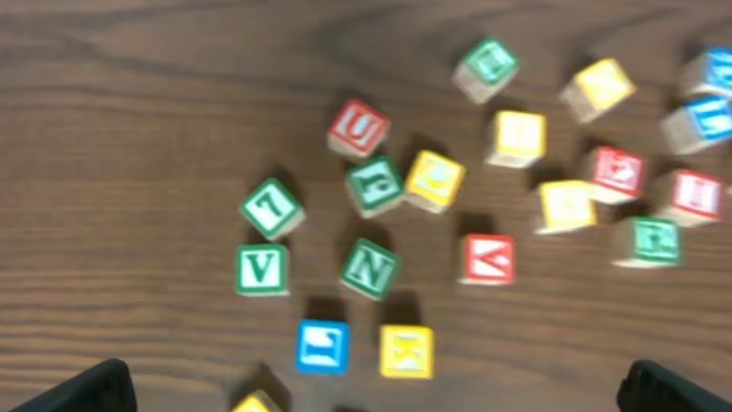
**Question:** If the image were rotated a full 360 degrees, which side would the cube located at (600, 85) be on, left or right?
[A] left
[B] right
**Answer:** B

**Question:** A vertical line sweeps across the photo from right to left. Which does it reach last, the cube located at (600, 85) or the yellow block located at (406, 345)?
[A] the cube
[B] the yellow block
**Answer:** B

